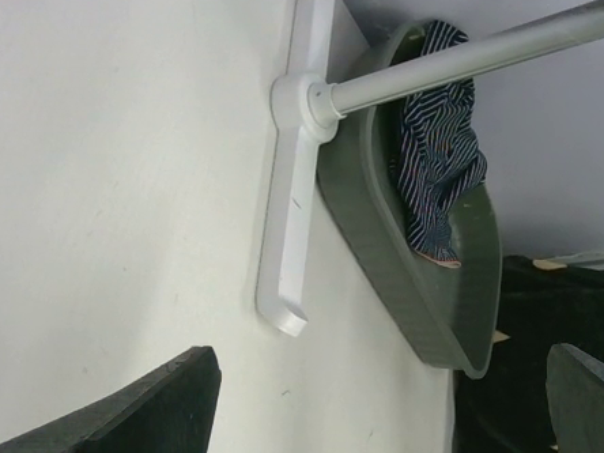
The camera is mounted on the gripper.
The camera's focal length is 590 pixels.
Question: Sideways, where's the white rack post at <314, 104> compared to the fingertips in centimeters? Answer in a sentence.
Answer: Seen from the wrist camera, the white rack post at <314, 104> is offset from the fingertips by 5.4 centimetres left.

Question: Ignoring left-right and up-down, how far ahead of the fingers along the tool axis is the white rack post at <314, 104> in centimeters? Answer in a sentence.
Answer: The remaining forward travel before the fingers are even with the white rack post at <314, 104> is 31.5 centimetres.

